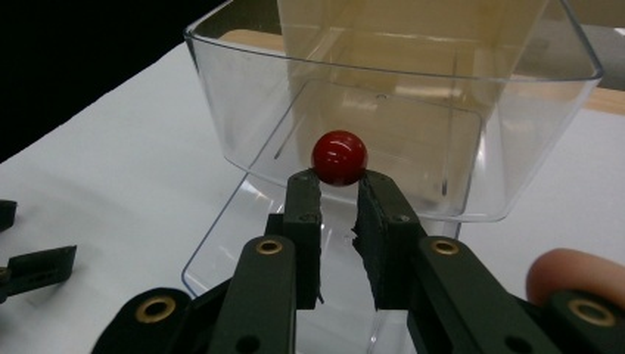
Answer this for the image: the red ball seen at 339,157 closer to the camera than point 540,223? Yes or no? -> Yes.
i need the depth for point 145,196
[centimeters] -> 28.0 centimeters.
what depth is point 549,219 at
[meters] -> 0.241 meters.
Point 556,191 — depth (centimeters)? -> 25.9 centimeters.
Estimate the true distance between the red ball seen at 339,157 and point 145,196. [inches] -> 9.2 inches.
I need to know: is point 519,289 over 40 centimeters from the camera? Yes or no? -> No.
